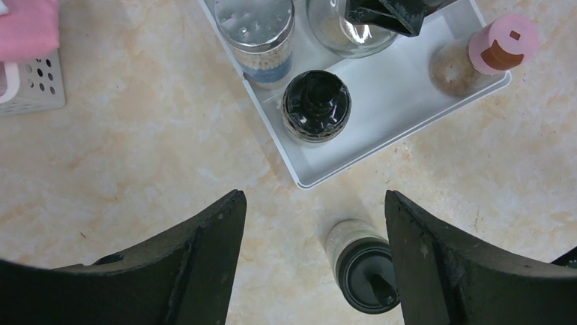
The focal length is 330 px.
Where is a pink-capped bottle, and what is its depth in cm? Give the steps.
Location: (477, 58)
Opposite edges: (433, 83), (536, 30)
Size in pixels = √((536 - 433)² + (83 - 30)²) = 116 px
Real size ≈ 11.5 cm
Depth = focal length · real size / size in pixels = 330 · 11.5 / 116 = 32.7 cm
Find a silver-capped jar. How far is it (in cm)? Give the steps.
Location: (254, 13)
Opposite edges: (220, 32), (291, 32)
Size in pixels = 291 - 220 = 71 px
Real size ≈ 5.1 cm
Depth = focal length · real size / size in pixels = 330 · 5.1 / 71 = 23.7 cm
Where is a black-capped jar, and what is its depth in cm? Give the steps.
Location: (316, 99)
Opposite edges: (290, 132), (341, 81)
Size in pixels = √((341 - 290)² + (132 - 81)²) = 72 px
Real size ≈ 6.2 cm
Depth = focal length · real size / size in pixels = 330 · 6.2 / 72 = 28.4 cm
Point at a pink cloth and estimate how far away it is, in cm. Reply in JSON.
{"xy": [25, 31], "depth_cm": 27.1}
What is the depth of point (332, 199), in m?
0.39
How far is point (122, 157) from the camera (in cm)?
37.2
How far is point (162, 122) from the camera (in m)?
0.38
